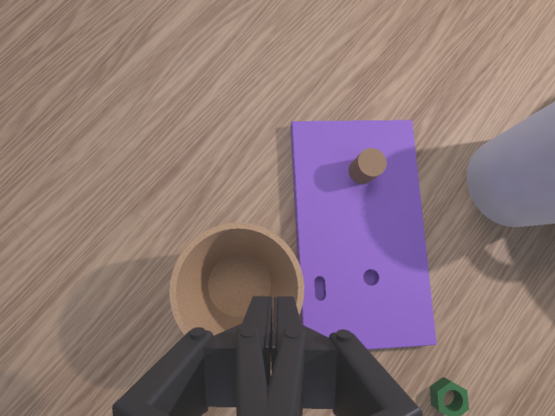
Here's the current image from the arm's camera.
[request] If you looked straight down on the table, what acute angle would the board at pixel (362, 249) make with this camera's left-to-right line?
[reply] about 87°
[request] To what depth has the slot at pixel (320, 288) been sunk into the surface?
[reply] about 0.8 cm
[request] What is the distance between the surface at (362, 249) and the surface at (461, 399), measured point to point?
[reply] about 10.9 cm
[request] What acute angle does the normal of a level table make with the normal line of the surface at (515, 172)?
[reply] about 88°
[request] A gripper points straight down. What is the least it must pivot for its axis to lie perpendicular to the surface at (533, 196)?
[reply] about 88°
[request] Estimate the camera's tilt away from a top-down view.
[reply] about 11°
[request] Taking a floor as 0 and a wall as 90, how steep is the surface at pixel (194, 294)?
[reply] about 77°
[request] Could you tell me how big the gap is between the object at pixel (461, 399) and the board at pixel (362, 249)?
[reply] about 2.3 cm
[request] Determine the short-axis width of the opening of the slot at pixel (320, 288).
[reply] about 0.7 cm
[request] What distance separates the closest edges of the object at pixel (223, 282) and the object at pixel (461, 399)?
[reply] about 11.0 cm
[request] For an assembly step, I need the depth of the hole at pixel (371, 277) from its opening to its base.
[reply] about 0.8 cm
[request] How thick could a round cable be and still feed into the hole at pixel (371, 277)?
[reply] about 1.0 cm
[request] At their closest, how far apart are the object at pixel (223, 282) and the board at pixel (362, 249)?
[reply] about 1.3 cm
